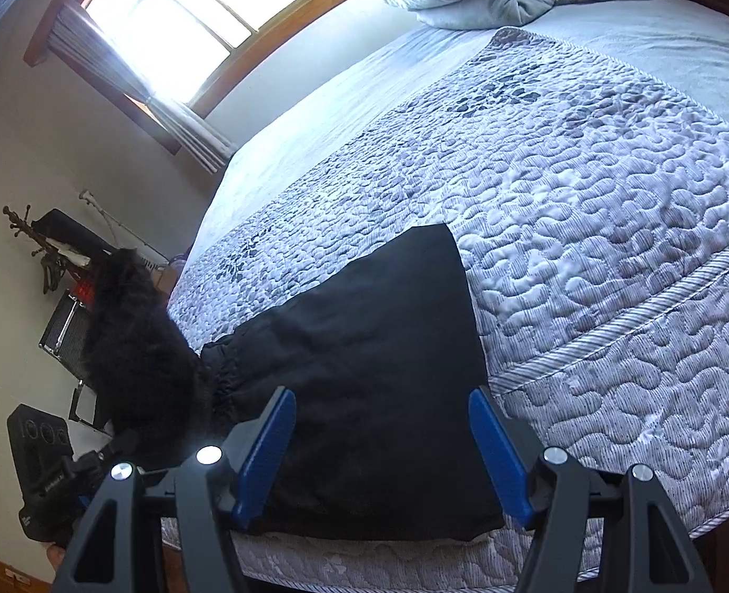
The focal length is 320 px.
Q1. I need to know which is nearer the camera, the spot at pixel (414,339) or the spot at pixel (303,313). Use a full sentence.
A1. In this photo, of the spot at pixel (414,339) and the spot at pixel (303,313), the one closer to the camera is the spot at pixel (414,339).

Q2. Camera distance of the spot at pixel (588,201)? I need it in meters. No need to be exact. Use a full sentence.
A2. The estimated depth of the spot at pixel (588,201) from the camera is 0.23 metres.

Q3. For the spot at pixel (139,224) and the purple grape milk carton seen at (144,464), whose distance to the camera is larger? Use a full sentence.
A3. This photo doesn't show any purple grape milk carton.

